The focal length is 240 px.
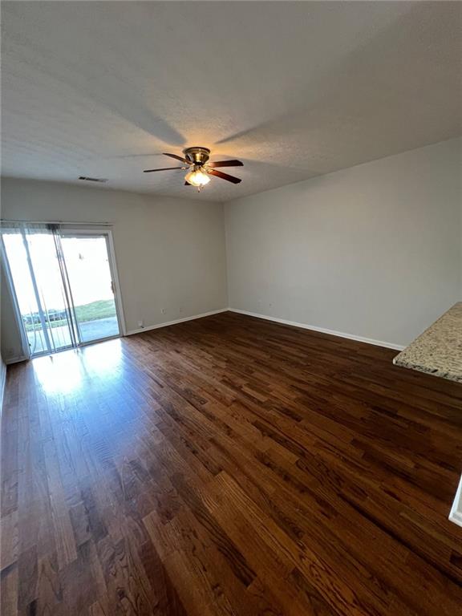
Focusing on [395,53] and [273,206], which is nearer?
[395,53]

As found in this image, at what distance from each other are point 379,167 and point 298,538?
4114mm

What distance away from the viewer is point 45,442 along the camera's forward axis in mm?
2074

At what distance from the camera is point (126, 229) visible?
448cm

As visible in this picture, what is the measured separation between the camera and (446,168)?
2.77 m

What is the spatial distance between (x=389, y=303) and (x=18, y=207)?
564cm

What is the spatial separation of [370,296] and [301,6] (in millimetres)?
3358

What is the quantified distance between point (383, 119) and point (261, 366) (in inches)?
114

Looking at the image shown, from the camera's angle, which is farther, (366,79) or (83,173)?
(83,173)

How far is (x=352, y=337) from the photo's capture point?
13.0 ft

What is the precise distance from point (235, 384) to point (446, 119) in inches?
133

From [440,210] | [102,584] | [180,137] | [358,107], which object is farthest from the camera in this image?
[440,210]

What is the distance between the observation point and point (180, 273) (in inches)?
211

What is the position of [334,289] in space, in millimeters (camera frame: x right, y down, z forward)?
(1779, -325, 4074)

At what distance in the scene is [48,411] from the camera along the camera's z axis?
250cm

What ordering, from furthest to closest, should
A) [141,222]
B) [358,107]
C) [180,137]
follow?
1. [141,222]
2. [180,137]
3. [358,107]

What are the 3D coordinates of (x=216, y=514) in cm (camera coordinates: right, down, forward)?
(-8, 123, 140)

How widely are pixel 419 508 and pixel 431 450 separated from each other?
56 cm

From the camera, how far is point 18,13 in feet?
3.65

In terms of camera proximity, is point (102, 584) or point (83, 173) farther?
point (83, 173)

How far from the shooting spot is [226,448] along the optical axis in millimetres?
1880

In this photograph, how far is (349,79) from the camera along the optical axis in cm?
164

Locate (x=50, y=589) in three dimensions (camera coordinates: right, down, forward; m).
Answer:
(-0.84, 1.32, 1.11)
